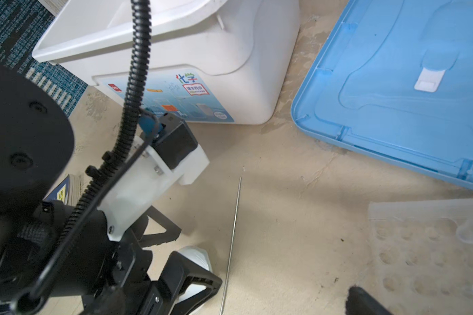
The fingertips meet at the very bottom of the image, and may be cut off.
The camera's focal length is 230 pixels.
### does the tool need to go right to center on the blue lid @ (432, 87)
1) Yes
2) No
1

### Along the gripper's pointing direction, how far is the fingertip plane from the white bin @ (226, 19)?
1) 0.319 m
2) 0.222 m
3) 0.154 m
4) 0.107 m
3

### Relative to the gripper, how far over to the left or right is the white bin @ (226, 19) in m?
Left by 0.004 m.

### fingertips to the blue lid @ (432, 87), forward component along the approach axis only?
1) 0.754 m
2) 0.369 m
3) 0.181 m
3

